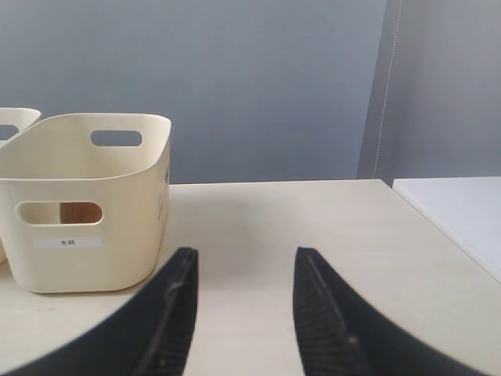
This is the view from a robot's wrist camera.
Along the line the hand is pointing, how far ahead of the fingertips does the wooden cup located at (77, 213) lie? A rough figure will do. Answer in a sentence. The wooden cup located at (77, 213) lies ahead of the gripper tips, along the gripper axis, by 0.35 metres.
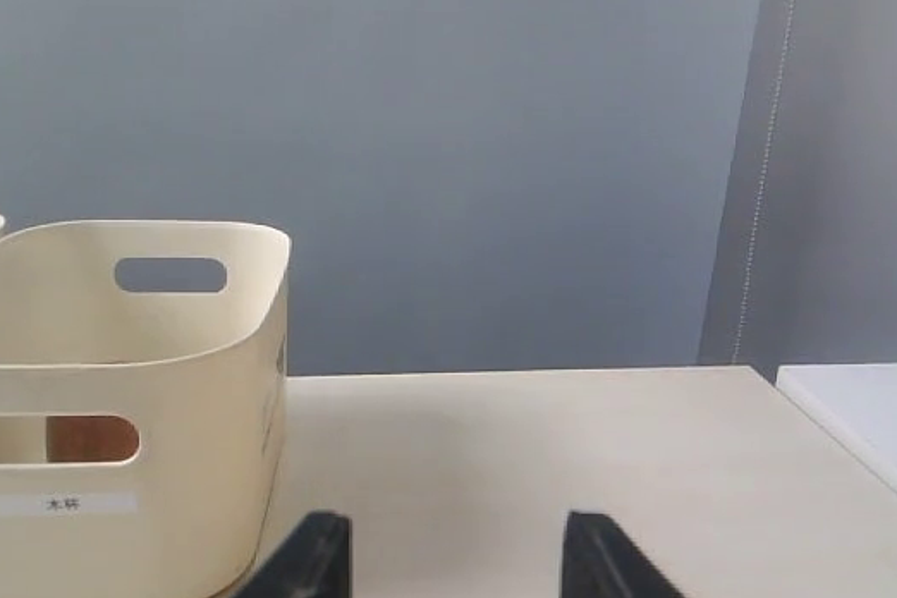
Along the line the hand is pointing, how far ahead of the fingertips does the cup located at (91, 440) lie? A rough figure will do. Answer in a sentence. The cup located at (91, 440) lies ahead of the gripper tips, along the gripper axis, by 0.35 metres.
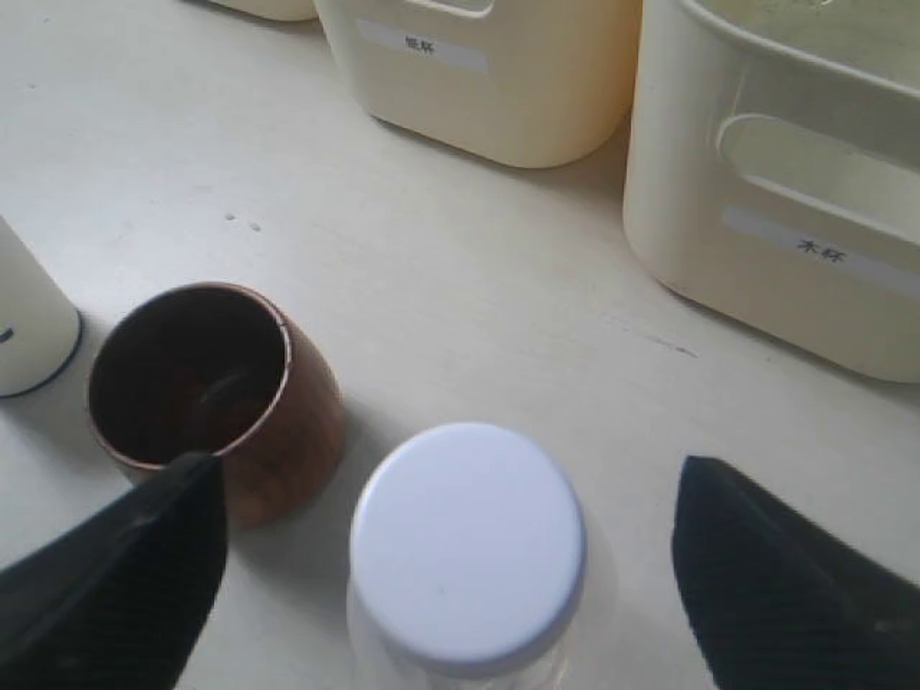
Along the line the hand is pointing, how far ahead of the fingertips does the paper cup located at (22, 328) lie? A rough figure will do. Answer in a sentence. The paper cup located at (22, 328) lies ahead of the gripper tips, along the gripper axis, by 0.17 metres.
